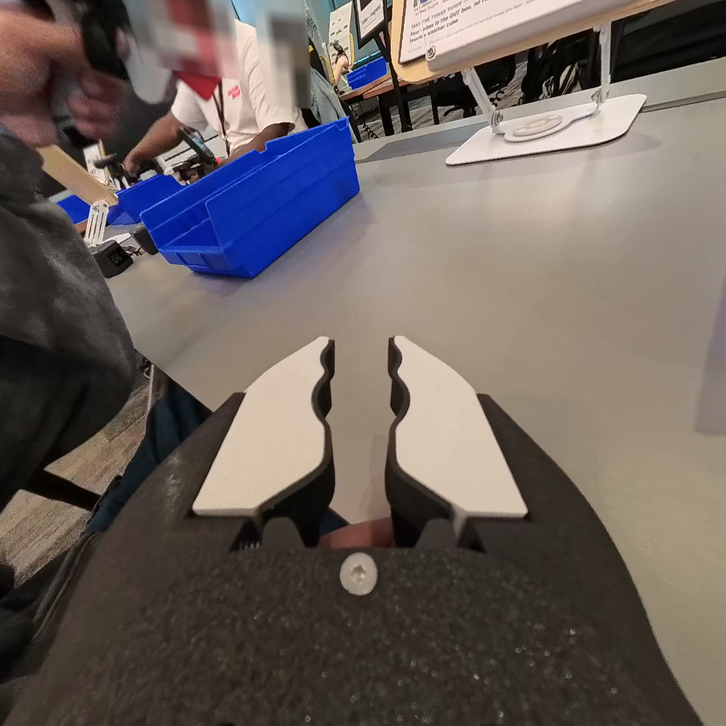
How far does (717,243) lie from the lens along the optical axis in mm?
202

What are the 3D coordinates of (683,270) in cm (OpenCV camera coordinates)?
(20.6, -5.9, 19.6)

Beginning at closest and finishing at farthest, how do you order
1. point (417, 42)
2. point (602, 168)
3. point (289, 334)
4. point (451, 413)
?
point (451, 413)
point (289, 334)
point (602, 168)
point (417, 42)

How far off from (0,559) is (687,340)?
2045 millimetres

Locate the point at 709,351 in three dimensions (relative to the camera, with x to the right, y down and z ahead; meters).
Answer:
(0.177, -0.006, 0.155)

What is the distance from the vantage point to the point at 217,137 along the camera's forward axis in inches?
62.03

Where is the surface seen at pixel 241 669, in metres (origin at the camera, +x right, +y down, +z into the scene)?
(-0.016, 0.040, 0.040)

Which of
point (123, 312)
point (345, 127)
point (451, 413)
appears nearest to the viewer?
point (451, 413)

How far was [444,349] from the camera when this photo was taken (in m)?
0.21

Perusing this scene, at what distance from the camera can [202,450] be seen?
7.5 cm

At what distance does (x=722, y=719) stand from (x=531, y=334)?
0.16 m

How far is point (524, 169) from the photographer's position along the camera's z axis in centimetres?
37.7

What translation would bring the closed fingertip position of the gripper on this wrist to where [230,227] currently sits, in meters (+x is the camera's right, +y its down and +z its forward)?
(-0.158, -0.152, 0.220)

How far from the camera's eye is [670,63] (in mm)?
1192

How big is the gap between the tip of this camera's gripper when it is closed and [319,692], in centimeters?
11.7

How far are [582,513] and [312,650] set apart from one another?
5.6 centimetres

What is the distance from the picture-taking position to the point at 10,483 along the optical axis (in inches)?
12.34

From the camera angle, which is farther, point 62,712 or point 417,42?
point 417,42

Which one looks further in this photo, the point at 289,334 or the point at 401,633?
the point at 289,334

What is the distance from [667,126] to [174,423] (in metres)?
0.67

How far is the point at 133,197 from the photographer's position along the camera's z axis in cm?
121.3

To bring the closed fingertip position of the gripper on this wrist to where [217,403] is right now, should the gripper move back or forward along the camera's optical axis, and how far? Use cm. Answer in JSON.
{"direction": "forward", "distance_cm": 11.1}

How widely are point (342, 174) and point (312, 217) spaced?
93 millimetres

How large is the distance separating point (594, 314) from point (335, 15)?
4.07 metres

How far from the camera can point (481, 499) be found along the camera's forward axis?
0.06 m

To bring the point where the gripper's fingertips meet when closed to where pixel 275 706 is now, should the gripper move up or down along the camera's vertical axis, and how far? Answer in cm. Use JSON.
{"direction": "down", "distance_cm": 5.1}

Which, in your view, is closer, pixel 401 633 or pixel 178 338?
pixel 401 633
